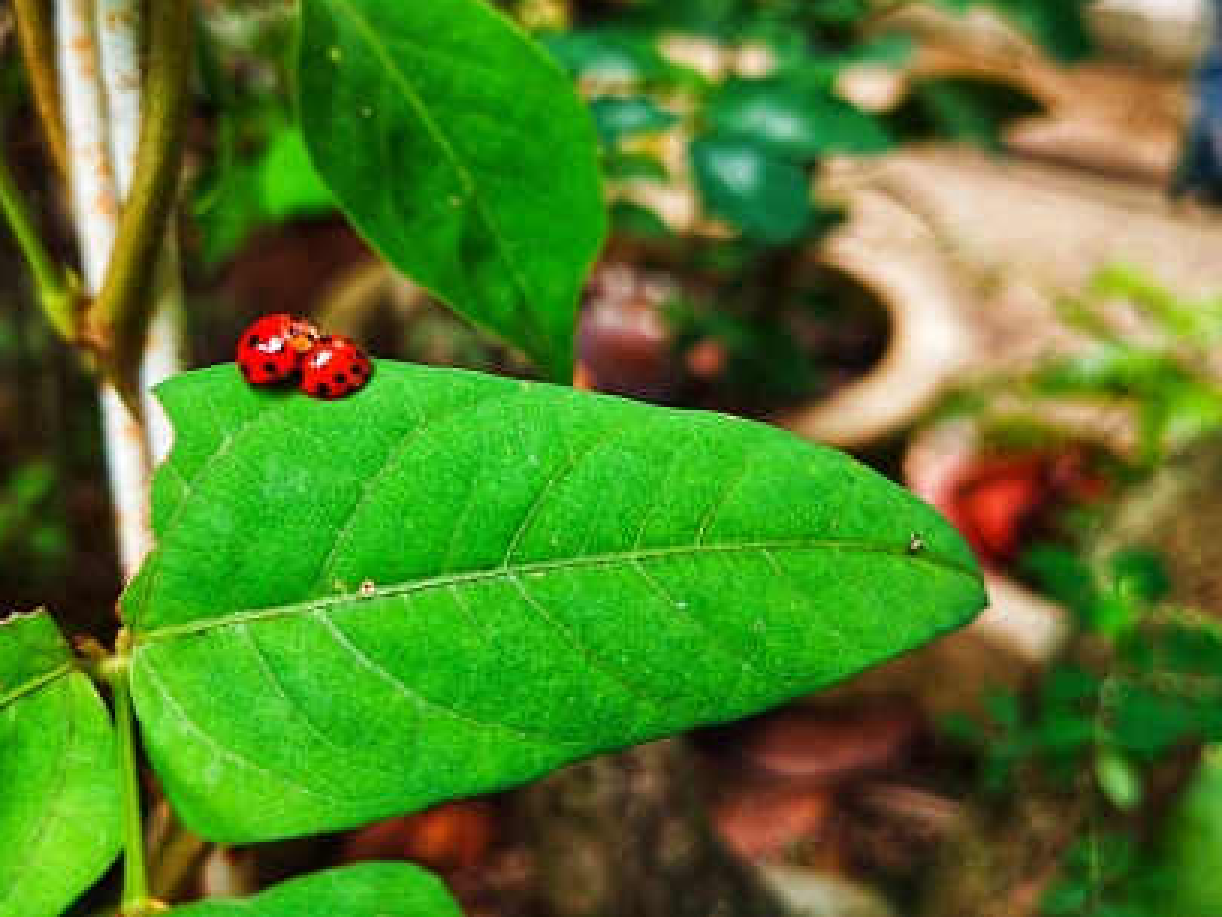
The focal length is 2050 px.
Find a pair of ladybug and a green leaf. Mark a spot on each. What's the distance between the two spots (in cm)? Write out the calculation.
Pair of ladybug: at (303, 357), depth ≈ 17.0 cm
Green leaf: at (490, 586), depth ≈ 15.9 cm
Gap across the image ≈ 2.4 cm
Depth gap = 17.0 − 15.9 = 1.1 cm
Distance = √(gap across the image² + depth gap²) = √(2.4² + 1.1²) = 2.6 cm
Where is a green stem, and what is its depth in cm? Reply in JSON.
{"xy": [131, 788], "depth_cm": 15.8}
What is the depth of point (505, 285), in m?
0.20
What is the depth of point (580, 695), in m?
0.15
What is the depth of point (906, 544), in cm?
16.0
